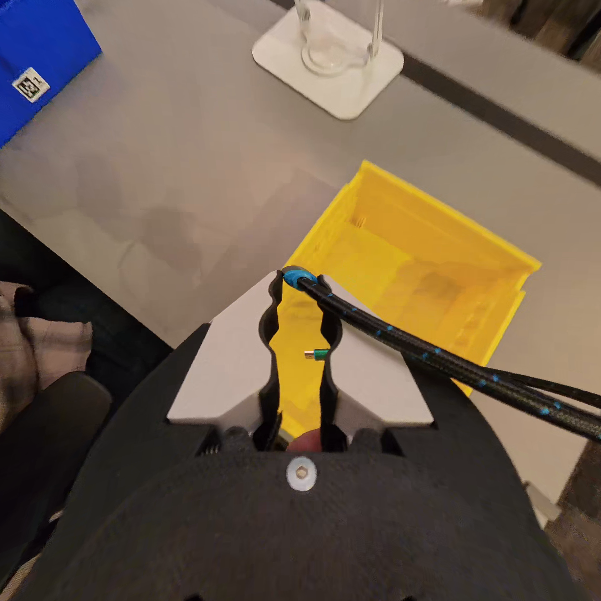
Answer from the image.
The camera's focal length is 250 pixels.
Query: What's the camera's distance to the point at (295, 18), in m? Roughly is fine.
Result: 0.45 metres.
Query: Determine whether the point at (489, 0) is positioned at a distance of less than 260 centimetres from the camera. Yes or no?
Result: Yes.
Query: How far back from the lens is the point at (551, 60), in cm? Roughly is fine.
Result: 43 centimetres.
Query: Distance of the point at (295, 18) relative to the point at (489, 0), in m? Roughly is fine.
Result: 1.70 metres.
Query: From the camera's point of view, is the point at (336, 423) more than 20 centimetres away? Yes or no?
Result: No.
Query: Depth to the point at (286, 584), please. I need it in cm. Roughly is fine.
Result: 4 centimetres.
